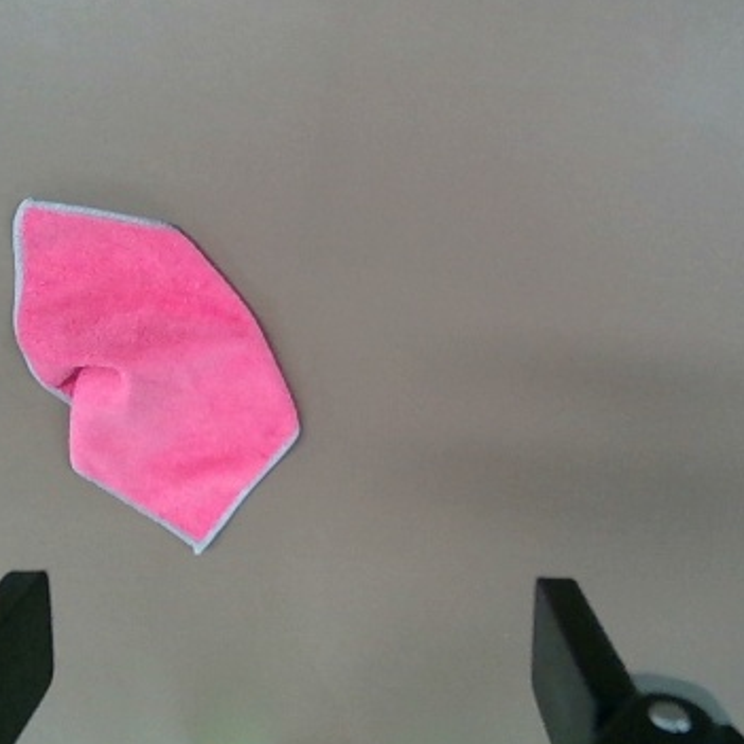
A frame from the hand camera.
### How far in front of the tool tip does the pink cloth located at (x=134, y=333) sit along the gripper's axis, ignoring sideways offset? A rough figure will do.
Estimated 41 cm.

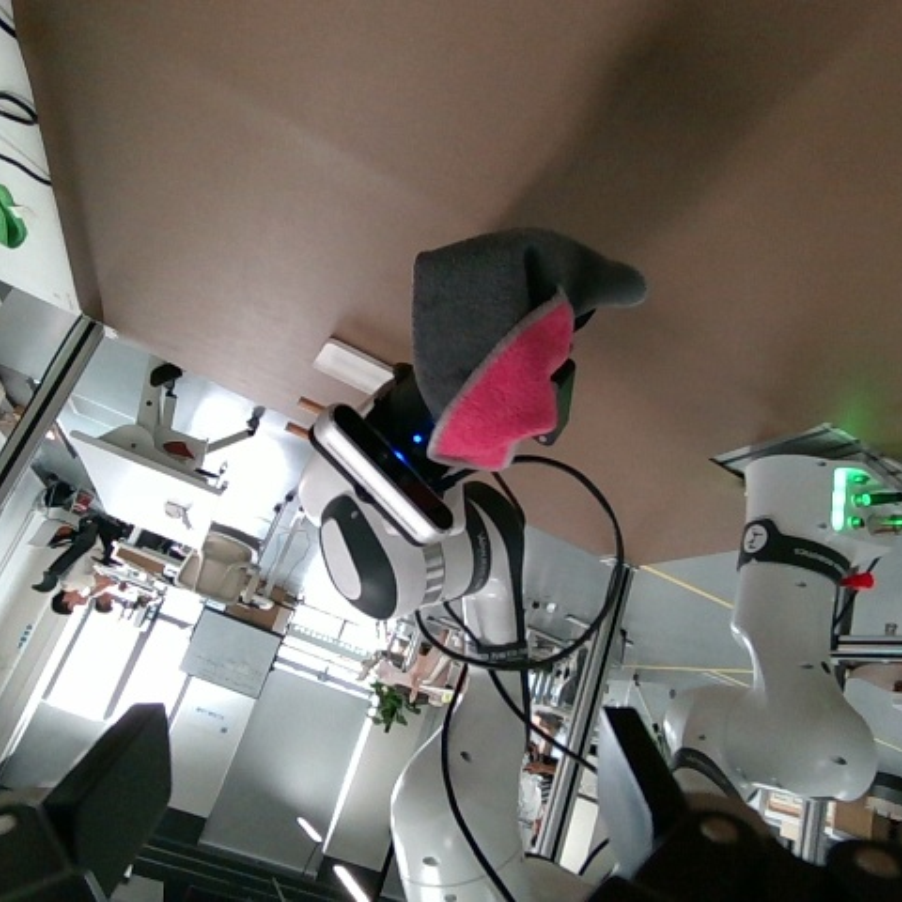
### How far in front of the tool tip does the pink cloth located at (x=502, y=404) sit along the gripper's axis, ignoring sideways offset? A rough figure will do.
Estimated 28 cm.

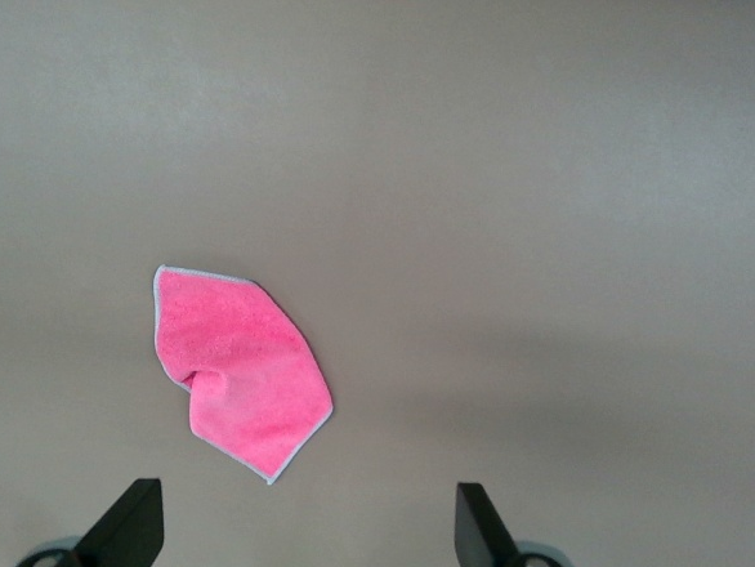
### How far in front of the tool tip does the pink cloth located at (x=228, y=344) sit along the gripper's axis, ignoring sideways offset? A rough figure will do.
Estimated 39 cm.

